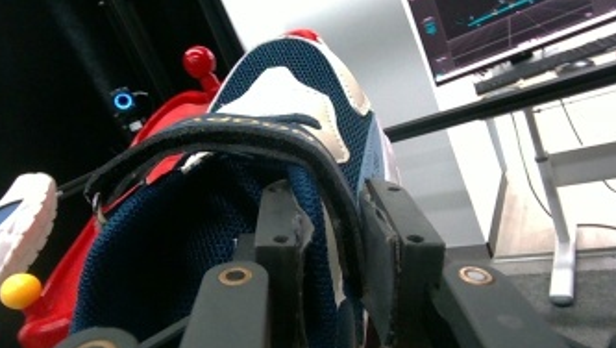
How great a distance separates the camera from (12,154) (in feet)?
3.749

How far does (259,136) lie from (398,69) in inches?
63.45

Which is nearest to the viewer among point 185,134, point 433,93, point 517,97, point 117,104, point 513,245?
point 185,134

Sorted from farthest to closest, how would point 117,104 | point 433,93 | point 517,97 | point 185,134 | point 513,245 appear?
1. point 513,245
2. point 433,93
3. point 117,104
4. point 517,97
5. point 185,134

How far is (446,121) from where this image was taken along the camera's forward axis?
1.035 m

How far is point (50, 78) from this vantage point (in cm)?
128.1

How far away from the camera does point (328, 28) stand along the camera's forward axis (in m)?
1.650

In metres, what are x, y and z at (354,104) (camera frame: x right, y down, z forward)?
(0.018, -0.027, 0.157)

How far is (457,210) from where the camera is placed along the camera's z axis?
1734 millimetres

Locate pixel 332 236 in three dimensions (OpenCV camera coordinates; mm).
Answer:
(6, 15, 96)

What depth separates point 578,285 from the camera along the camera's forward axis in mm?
1401

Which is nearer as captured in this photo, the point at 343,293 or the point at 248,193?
the point at 343,293

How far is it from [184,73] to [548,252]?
5.277ft

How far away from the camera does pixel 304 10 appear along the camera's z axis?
5.424ft

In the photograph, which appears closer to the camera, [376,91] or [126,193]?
[126,193]

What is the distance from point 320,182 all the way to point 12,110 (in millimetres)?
1411

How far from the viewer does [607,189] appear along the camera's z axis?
1837mm

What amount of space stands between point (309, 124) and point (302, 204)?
0.041 metres

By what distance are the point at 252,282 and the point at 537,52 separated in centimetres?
169.2

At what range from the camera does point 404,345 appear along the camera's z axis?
7.8cm

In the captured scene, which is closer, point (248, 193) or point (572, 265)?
point (248, 193)

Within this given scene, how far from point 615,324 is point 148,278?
1511 mm

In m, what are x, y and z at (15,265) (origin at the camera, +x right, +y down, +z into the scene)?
(-0.291, 0.091, 0.386)
